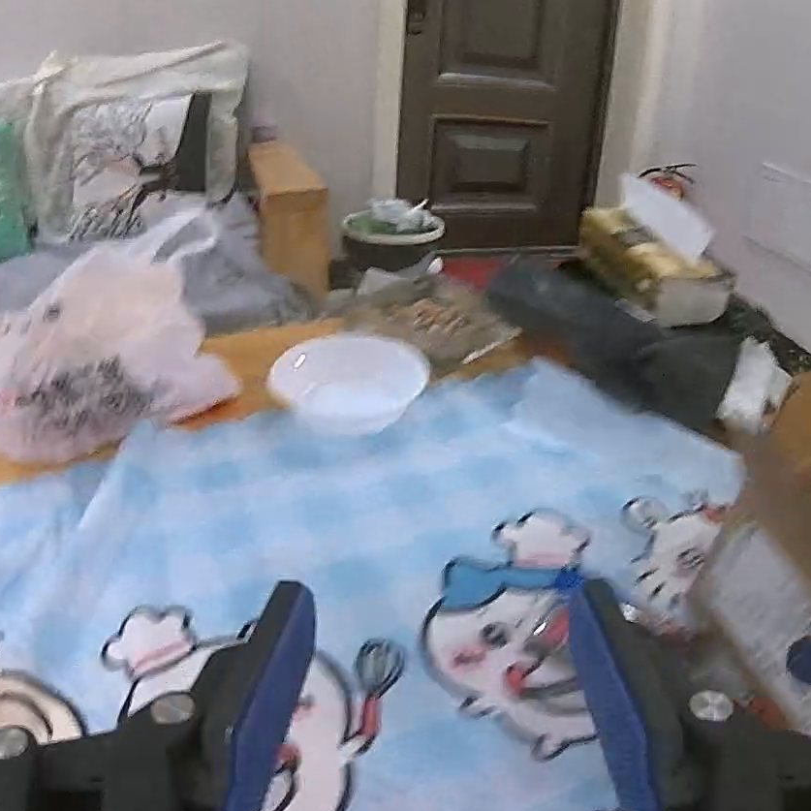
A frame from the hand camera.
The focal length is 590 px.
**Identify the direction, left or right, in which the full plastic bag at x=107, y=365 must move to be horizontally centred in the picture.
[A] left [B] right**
B

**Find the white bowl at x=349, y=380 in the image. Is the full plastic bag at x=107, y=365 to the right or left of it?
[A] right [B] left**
B

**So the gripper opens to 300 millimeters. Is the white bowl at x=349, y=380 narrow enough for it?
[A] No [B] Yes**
B

